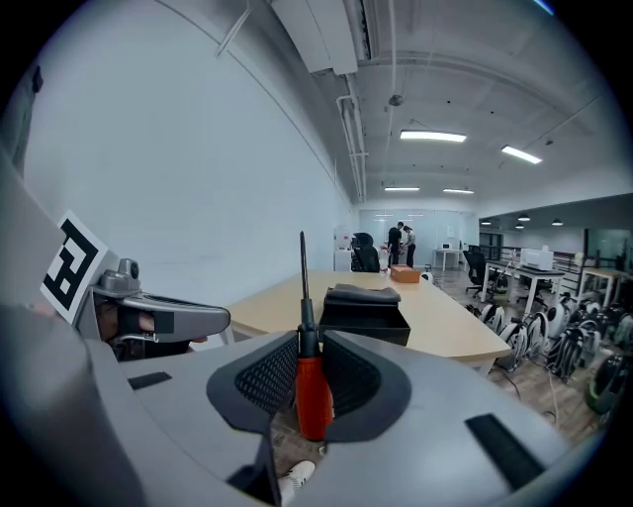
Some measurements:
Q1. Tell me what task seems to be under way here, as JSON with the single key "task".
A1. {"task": "using a gripper to hold a tool near a box on a table"}

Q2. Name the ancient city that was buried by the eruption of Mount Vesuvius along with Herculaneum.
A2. Pompeii

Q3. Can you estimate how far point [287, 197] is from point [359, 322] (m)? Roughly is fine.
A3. 1.0 metres

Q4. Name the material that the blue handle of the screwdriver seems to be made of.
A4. The handle is orange-red, not blue; it looks like plastic.

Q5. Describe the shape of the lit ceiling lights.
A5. The lit ceiling lights are long, thin rectangles.

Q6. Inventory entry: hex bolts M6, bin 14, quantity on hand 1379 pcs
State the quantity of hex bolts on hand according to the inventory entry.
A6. The entry lists 1379 pcs of hex bolts on hand.

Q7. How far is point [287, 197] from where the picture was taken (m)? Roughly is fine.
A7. 1.1 metres

